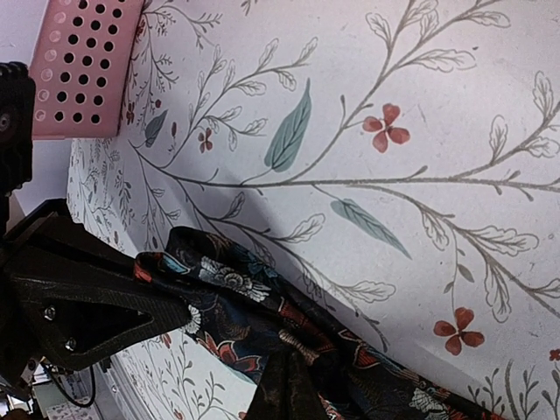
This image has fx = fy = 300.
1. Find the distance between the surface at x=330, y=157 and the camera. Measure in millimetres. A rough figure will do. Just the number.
94
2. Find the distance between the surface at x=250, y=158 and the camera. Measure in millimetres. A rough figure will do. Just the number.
118
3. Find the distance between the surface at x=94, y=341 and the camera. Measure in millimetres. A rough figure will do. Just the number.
111
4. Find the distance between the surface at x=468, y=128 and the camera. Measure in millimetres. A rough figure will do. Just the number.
66
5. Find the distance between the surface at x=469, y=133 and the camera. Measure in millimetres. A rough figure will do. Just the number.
66
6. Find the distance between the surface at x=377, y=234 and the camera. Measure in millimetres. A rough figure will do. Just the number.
85
